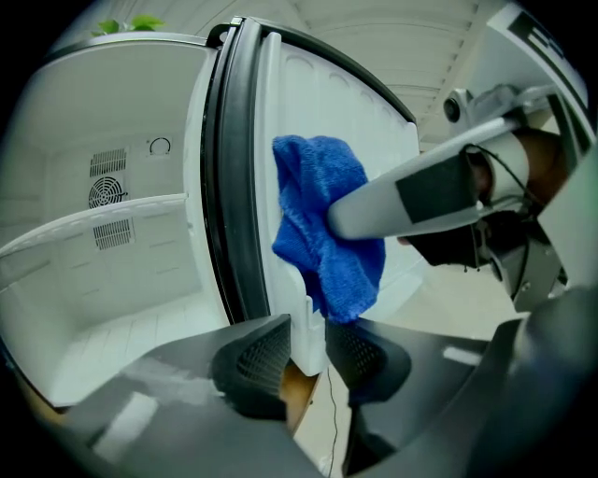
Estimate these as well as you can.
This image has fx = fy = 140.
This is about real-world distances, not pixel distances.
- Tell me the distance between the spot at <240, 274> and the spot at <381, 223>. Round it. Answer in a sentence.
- The vector from the spot at <240, 274> to the spot at <381, 223> has a length of 11 cm.
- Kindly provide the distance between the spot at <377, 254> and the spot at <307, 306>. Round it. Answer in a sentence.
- The straight-line distance between the spot at <377, 254> and the spot at <307, 306> is 6 cm.
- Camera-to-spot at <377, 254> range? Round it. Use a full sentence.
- The camera's distance to the spot at <377, 254> comes out to 10 cm.
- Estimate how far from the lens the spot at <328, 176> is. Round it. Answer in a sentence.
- The spot at <328, 176> has a depth from the camera of 9 cm.
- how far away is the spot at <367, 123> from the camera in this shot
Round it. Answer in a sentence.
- The estimated depth of the spot at <367, 123> from the camera is 16 cm.
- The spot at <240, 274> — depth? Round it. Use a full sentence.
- The camera's distance to the spot at <240, 274> comes out to 11 cm.
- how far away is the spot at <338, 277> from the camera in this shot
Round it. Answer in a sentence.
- In this image, the depth of the spot at <338, 277> is roughly 9 cm.
